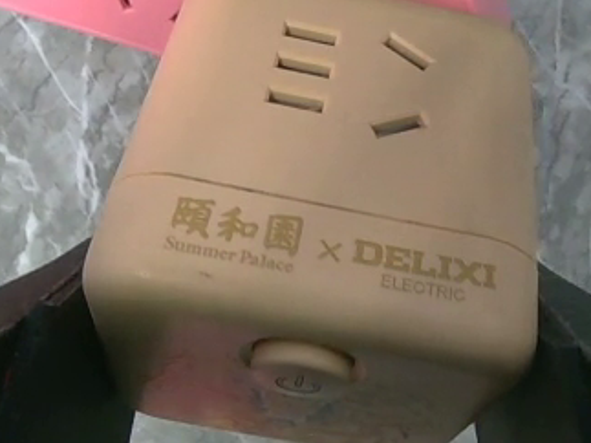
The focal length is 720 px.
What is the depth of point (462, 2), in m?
0.131
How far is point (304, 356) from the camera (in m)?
0.093
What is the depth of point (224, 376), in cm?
10.5
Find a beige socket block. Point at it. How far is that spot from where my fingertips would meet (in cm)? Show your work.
Where the fingertips would meet: pixel (311, 229), depth ≈ 14.9 cm
Beige socket block: pixel (311, 268), depth ≈ 9.0 cm
Forward = object depth - fingertip depth = 9.0 - 14.9 = -5.9 cm
Right of the fingertips ≈ 0.2 cm
Down from the fingertips ≈ -0.2 cm
Distance = √(forward² + right² + down²) = √((-5.9)² + 0.2² + (-0.2)²) = 5.9 cm
